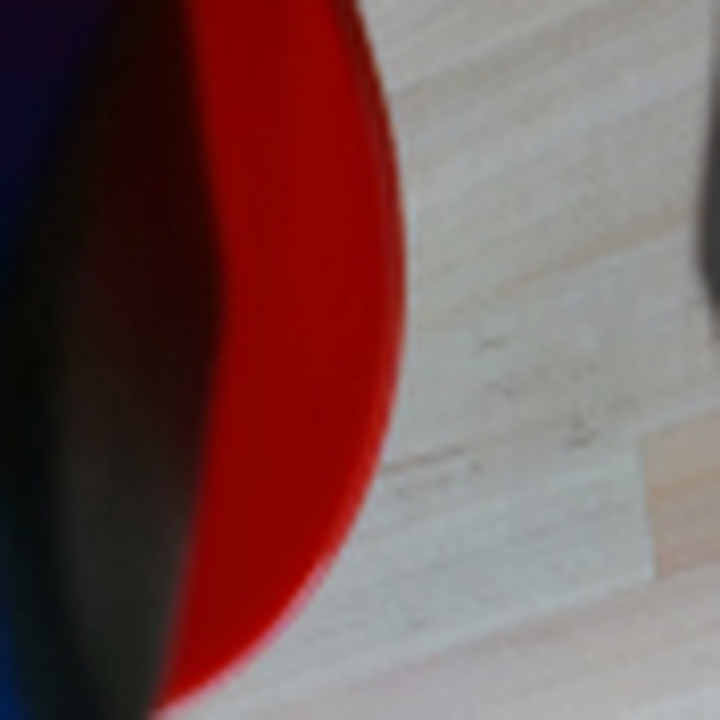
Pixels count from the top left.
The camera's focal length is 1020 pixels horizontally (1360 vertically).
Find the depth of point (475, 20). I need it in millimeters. Roughly 164 mm from the viewpoint.
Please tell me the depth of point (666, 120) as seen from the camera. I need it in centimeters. It's roughly 17.3 cm from the lens.
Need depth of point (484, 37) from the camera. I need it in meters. The depth is 0.166 m.
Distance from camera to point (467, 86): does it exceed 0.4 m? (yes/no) no
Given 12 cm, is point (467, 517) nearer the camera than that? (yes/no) no
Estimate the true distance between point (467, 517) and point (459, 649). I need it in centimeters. Looks like 3.5 cm.
